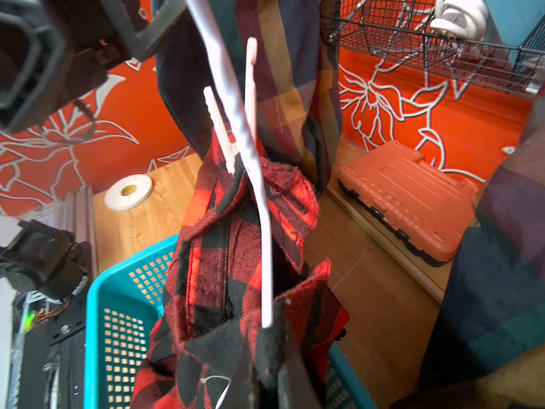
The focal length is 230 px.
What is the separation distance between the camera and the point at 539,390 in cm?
14.3

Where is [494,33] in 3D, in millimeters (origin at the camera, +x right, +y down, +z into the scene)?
(269, -193, 277)

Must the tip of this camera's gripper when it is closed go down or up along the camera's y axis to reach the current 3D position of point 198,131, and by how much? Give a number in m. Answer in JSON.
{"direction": "up", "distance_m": 0.150}

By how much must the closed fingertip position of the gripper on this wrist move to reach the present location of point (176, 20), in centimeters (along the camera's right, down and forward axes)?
(-6.2, -16.1, 5.0)

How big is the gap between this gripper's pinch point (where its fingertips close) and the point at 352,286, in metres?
0.363

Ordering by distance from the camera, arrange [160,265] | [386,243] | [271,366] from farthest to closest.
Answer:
[386,243] → [160,265] → [271,366]

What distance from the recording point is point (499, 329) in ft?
0.683

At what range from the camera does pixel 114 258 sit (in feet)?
1.621

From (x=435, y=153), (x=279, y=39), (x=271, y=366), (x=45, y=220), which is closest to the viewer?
(x=271, y=366)

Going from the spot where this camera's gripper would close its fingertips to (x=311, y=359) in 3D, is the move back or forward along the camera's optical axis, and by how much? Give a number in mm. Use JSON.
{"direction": "forward", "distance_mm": 18}

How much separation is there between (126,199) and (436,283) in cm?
71.4

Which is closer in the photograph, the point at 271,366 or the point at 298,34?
the point at 271,366

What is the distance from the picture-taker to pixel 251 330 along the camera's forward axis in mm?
75

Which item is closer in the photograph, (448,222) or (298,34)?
(298,34)

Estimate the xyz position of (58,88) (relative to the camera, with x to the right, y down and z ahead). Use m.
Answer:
(-0.102, -0.052, 0.106)

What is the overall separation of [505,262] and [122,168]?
0.829 meters

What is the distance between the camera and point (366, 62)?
583 millimetres

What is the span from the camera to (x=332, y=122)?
52.7cm

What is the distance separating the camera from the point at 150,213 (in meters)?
0.573

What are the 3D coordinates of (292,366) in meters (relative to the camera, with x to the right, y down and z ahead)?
(0.006, 0.045, 0.070)

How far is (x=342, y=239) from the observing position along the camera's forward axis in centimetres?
48.0

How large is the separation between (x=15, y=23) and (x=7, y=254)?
394 mm

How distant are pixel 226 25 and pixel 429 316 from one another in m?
0.514

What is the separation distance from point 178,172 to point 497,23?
0.683m

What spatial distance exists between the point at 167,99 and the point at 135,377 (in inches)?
13.48

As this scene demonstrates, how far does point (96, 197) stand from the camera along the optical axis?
62.9cm
